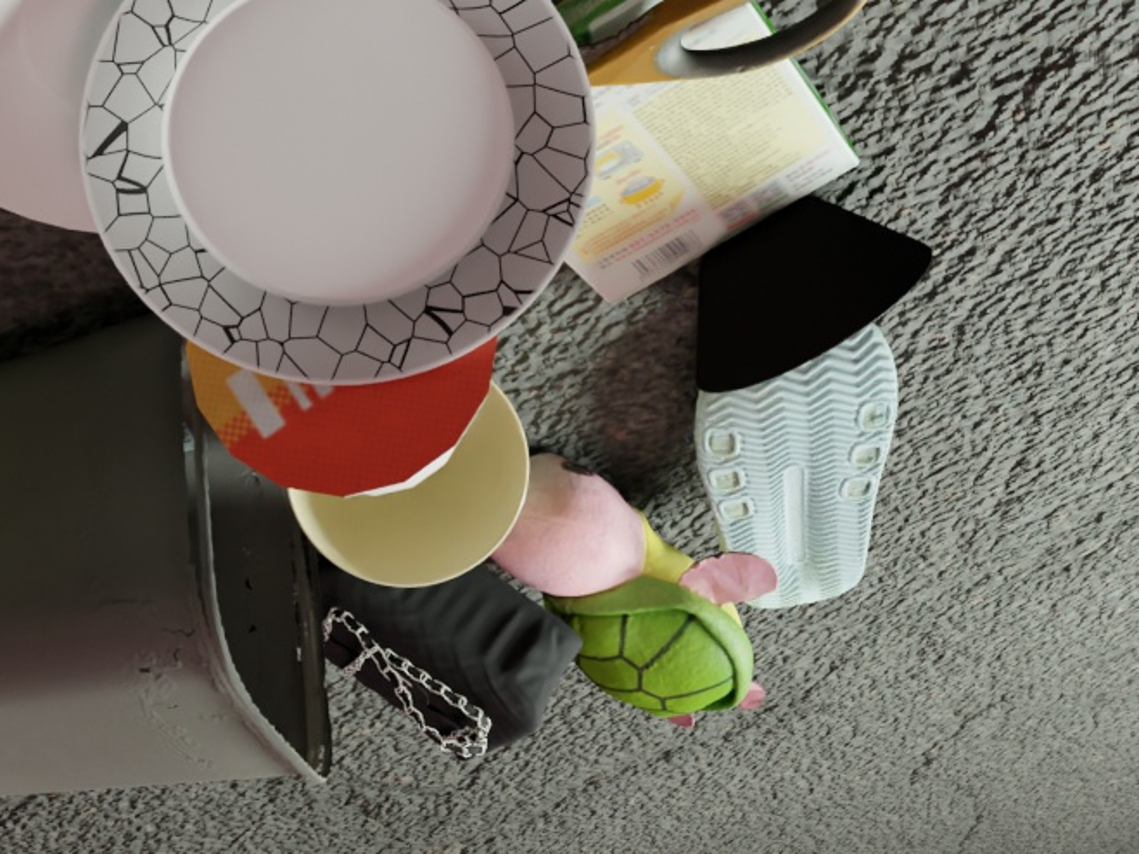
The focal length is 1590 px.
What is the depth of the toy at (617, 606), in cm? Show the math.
Edges: (492, 555), (764, 692)
True size ~ 18.0 cm
Size in pixels = sqrt((764 - 492)**2 + (692 - 555)**2) = 305 px
Distance from the camera = focal length * true size / size in pixels = 1590 * 18.0 / 305 = 93.8 cm
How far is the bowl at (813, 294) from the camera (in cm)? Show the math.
Edges: (696, 382), (929, 247)
True size ~ 12.7 cm
Size in pixels = sqrt((929 - 696)**2 + (382 - 247)**2) = 269 px
Distance from the camera = focal length * true size / size in pixels = 1590 * 12.7 / 269 = 75.1 cm
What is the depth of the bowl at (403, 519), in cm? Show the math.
Edges: (313, 547), (526, 436)
True size ~ 12.1 cm
Size in pixels = sqrt((526 - 313)**2 + (547 - 436)**2) = 240 px
Distance from the camera = focal length * true size / size in pixels = 1590 * 12.1 / 240 = 80.2 cm
